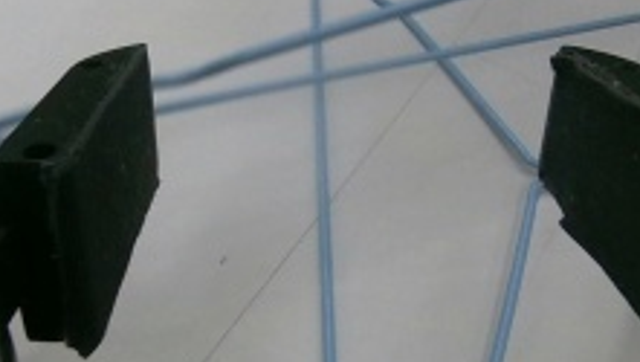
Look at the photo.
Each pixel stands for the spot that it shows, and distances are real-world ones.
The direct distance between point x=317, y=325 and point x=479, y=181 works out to 11 cm.
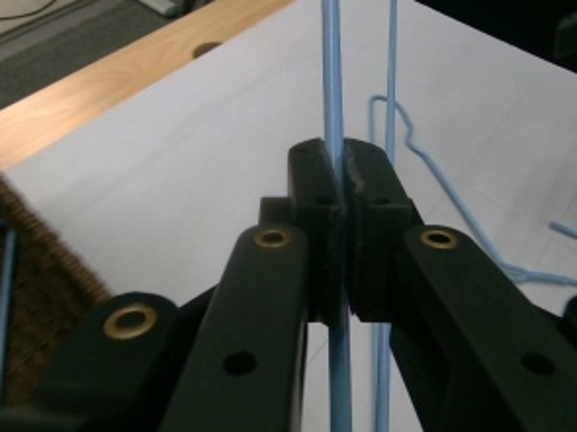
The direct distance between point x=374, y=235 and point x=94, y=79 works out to 47 cm.
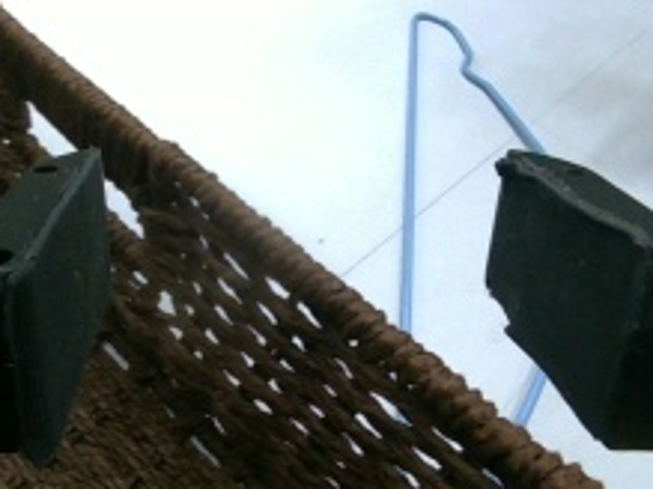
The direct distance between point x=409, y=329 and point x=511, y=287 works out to 19 cm.
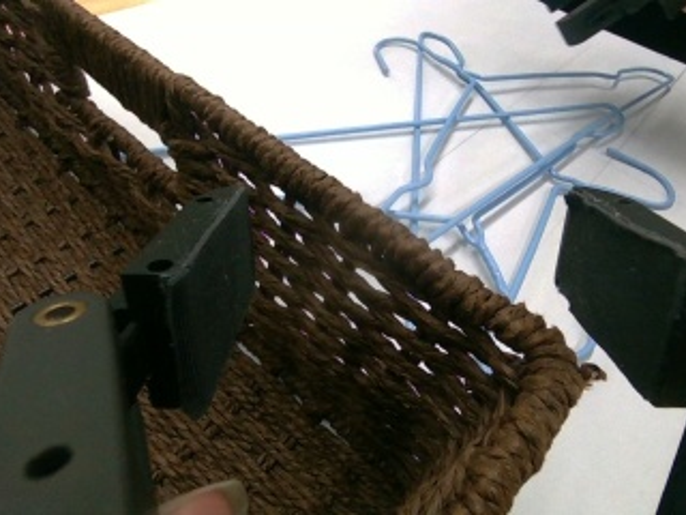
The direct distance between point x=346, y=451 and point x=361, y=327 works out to 8 cm.
